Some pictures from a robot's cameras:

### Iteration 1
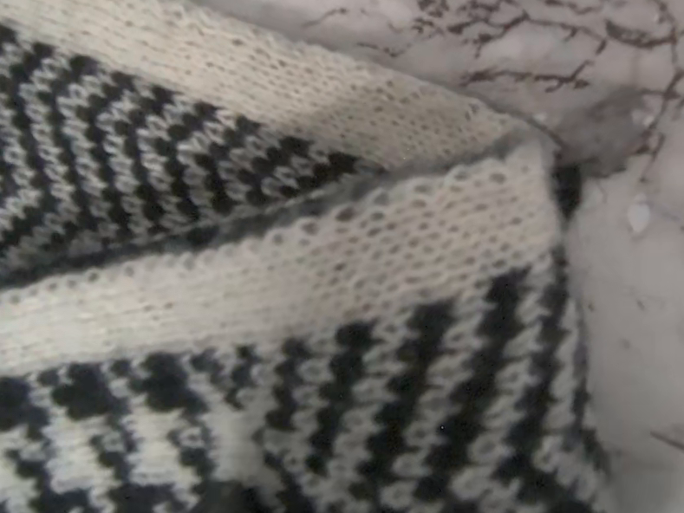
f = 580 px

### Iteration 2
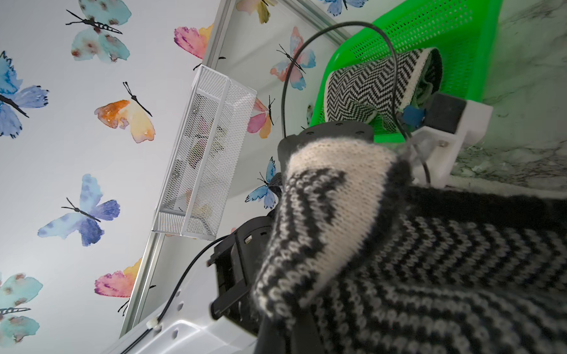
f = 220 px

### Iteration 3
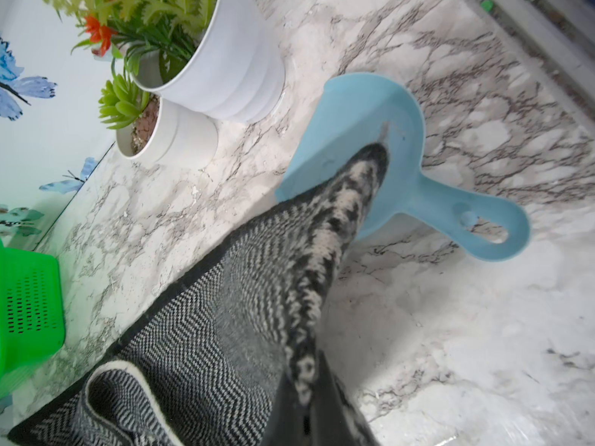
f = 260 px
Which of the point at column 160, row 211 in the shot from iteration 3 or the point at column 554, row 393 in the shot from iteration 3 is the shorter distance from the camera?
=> point at column 554, row 393 in the shot from iteration 3
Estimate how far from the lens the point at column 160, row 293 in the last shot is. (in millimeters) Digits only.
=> 371

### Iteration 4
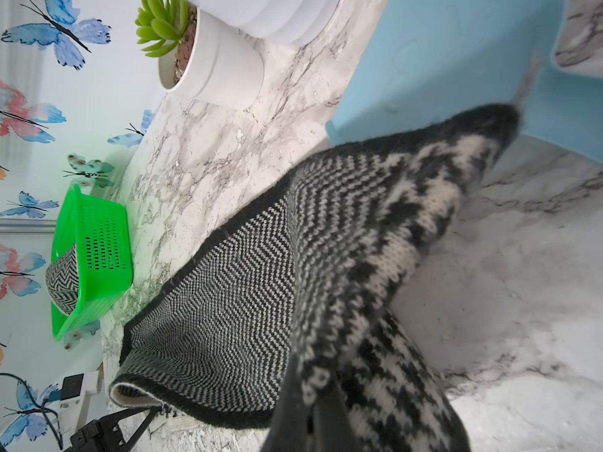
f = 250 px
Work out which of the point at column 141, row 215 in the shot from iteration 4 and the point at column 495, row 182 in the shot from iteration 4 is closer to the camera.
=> point at column 495, row 182 in the shot from iteration 4
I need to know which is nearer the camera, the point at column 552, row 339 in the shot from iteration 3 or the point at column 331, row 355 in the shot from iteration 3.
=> point at column 552, row 339 in the shot from iteration 3

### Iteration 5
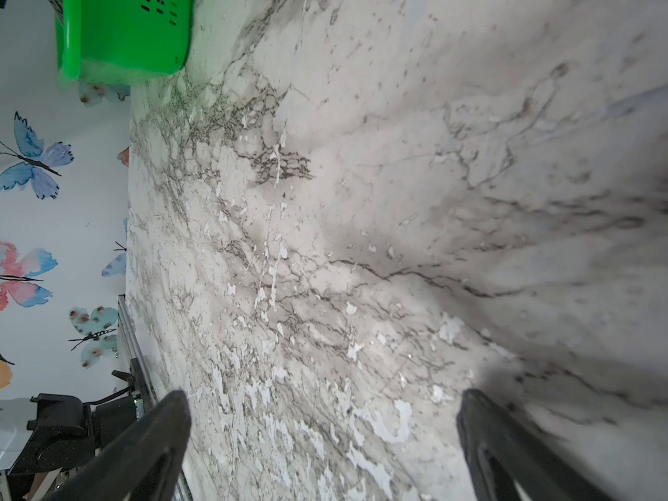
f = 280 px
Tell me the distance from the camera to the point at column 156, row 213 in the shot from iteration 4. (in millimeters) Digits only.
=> 490
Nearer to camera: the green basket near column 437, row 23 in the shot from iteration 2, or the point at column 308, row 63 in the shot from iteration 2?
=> green basket near column 437, row 23 in the shot from iteration 2
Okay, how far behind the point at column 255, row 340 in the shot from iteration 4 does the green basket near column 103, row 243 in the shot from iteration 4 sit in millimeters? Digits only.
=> 242
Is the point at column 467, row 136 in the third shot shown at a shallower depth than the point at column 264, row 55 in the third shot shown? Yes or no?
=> yes
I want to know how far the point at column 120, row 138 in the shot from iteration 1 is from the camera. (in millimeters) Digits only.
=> 123
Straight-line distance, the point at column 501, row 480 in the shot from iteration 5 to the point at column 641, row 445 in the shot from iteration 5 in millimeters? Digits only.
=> 35
